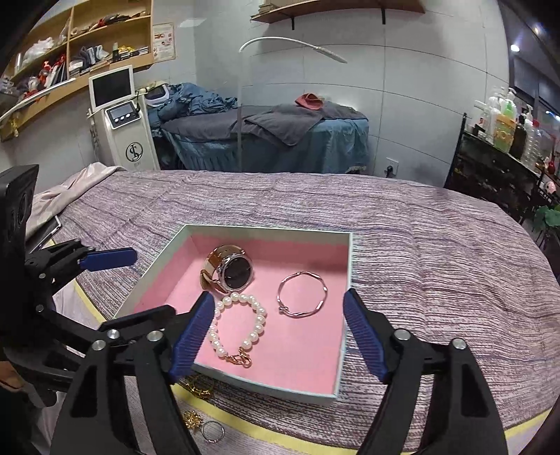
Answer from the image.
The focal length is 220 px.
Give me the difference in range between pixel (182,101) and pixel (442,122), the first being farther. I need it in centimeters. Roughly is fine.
66
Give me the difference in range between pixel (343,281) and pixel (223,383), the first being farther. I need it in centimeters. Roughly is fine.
7
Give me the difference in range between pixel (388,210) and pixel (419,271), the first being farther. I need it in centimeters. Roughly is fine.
9
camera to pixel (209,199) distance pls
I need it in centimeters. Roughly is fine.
39
